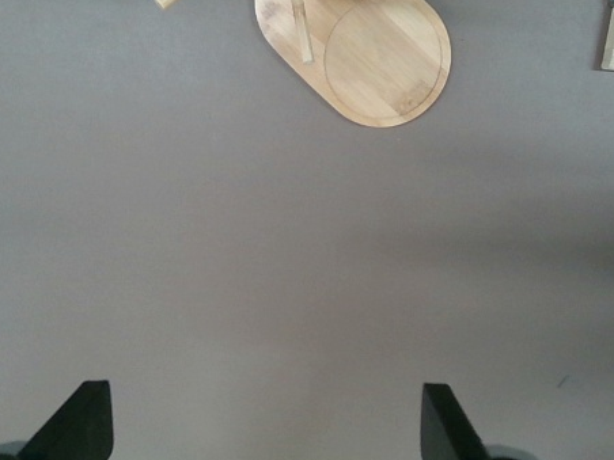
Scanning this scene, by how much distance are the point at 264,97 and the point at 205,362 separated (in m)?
0.32

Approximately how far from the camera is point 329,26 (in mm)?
523

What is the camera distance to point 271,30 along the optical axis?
52.4cm

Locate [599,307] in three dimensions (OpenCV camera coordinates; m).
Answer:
(0.336, 0.089, 0.608)

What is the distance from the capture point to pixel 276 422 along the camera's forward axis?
65.6 cm

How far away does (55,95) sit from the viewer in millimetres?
555

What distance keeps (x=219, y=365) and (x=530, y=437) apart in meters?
0.39

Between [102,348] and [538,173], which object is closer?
[538,173]

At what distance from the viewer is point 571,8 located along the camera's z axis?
524 mm

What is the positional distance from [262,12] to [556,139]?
0.33 m

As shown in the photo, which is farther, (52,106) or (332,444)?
(332,444)

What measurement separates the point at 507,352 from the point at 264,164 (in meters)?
0.36

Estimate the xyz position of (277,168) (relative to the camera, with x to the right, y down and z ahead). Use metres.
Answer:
(-0.032, -0.067, 0.572)

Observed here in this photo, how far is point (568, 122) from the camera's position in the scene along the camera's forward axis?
554mm

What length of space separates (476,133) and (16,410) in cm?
64.3

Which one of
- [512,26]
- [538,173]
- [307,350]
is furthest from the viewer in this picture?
[307,350]

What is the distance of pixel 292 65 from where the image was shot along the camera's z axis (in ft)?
1.75

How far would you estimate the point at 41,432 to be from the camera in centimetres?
12.1

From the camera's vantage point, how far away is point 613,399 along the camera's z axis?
639mm

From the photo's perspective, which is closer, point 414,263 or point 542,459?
point 414,263

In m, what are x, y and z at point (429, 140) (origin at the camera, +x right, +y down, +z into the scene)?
(0.131, -0.096, 0.561)

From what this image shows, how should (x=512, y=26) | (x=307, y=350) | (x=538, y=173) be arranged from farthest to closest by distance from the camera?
(x=307, y=350) → (x=538, y=173) → (x=512, y=26)

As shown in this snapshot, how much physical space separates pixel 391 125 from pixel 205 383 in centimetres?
37.6
